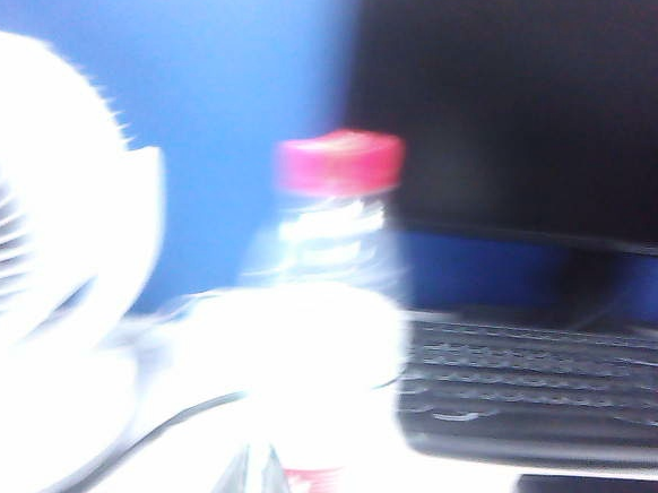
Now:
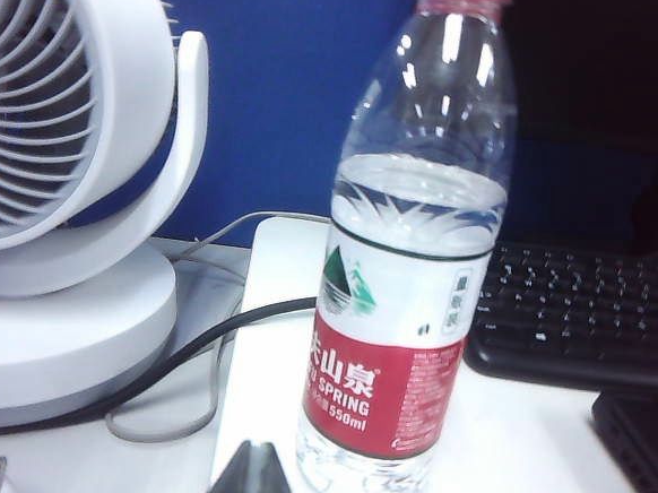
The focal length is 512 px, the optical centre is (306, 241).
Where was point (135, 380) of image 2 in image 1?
[88, 475]
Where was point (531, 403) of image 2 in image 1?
[455, 480]
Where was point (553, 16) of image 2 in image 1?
[464, 130]
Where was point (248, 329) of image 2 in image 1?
[197, 419]
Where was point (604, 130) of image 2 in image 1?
[515, 222]
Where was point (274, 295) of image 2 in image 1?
[223, 380]
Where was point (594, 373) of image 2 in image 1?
[509, 449]
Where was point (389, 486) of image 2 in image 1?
out of view
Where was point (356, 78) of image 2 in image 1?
hidden
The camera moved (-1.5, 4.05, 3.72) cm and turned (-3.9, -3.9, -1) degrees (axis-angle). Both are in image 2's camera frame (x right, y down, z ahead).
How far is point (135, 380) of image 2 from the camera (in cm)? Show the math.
Same point in image 1: (88, 475)
Lens distortion: small
With the camera's turn undone = (88, 475) rotated by (3.9, 3.9, 1) degrees = (130, 425)
Parallax in y = 425 - 380 = 45 px
Pixels from centre = 425 - 241 = 184 px
Depth = (focal length · move down - pixels from centre · move ahead) / parallax = (512 · 4.05 - 184 · 3.72) / 45 = (2073.6 - 684.48) / 45 = 1389.12 / 45 = 30.9 cm
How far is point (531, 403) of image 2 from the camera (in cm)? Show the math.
Same point in image 1: (455, 480)
Lens distortion: small
With the camera's turn undone = (455, 480) rotated by (3.9, 3.9, 1) degrees = (485, 446)
Parallax in x = 485 - 531 = -46 px
Pixels from centre = 485 - 306 = 179 px
Depth = (focal length · move right - pixels from centre · move ahead) / parallax = (512 · (-1.5) - 179 · 3.72) / (-46) = (-768 - 665.88) / (-46) = -1433.88 / (-46) = 31.2 cm
